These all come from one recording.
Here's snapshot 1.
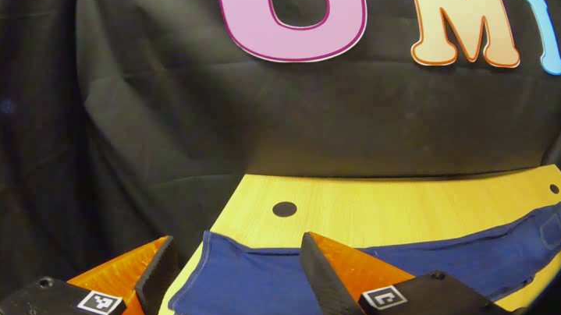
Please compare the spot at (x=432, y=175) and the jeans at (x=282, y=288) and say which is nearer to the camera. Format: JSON {"estimate": "jeans at (x=282, y=288)"}
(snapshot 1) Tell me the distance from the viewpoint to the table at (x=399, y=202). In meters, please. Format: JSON {"estimate_m": 0.464}
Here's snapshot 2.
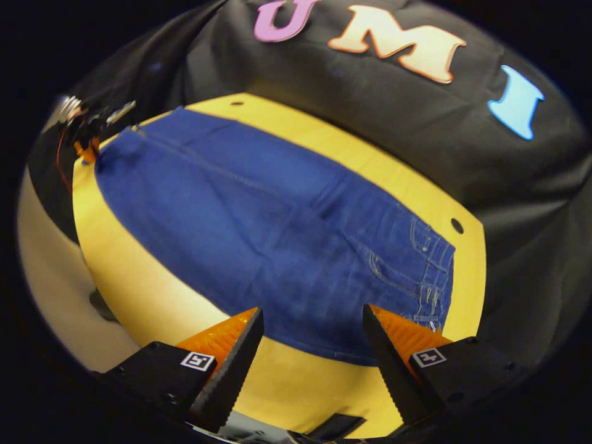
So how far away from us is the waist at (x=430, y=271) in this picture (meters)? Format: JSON {"estimate_m": 0.275}
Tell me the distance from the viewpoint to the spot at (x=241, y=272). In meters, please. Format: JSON {"estimate_m": 0.245}
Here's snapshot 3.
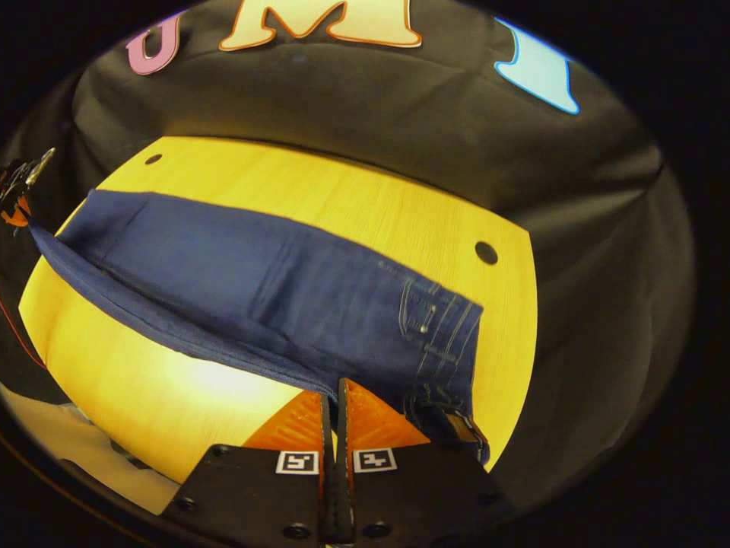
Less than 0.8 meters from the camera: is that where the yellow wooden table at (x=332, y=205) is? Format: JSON {"estimate": true}
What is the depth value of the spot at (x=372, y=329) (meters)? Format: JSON {"estimate_m": 0.307}
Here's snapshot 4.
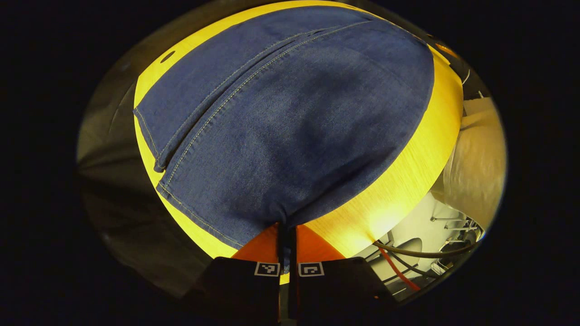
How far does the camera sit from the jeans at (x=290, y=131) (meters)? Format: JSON {"estimate_m": 0.110}
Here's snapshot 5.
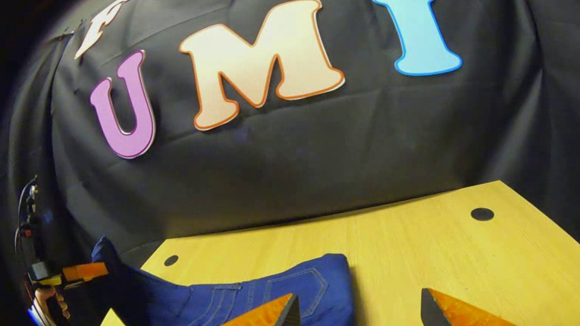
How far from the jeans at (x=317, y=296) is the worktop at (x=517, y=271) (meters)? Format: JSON {"estimate_m": 0.347}
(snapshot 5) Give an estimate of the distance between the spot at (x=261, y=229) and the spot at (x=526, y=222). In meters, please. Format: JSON {"estimate_m": 0.674}
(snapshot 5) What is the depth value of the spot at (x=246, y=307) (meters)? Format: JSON {"estimate_m": 0.364}
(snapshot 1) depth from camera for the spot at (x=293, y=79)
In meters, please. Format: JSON {"estimate_m": 0.434}
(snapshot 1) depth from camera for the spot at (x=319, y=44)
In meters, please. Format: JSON {"estimate_m": 0.375}
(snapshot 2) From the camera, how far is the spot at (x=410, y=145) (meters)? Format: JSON {"estimate_m": 0.505}
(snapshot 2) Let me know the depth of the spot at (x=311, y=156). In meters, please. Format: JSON {"estimate_m": 0.458}
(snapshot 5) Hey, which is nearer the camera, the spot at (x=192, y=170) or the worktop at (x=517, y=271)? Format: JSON {"estimate": "worktop at (x=517, y=271)"}
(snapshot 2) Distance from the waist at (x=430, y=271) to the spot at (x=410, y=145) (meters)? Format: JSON {"estimate_m": 0.461}
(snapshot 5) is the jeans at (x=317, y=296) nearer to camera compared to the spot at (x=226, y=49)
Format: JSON {"estimate": true}
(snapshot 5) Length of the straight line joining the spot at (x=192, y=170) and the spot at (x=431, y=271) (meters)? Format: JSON {"estimate_m": 0.614}
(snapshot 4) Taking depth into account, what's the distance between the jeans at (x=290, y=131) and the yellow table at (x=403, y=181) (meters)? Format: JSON {"estimate_m": 0.123}
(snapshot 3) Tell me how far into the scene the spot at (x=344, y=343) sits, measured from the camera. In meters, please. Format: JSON {"estimate_m": 0.290}
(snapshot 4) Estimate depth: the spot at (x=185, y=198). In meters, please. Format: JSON {"estimate_m": 0.116}
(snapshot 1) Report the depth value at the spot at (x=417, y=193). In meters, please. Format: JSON {"estimate_m": 0.477}
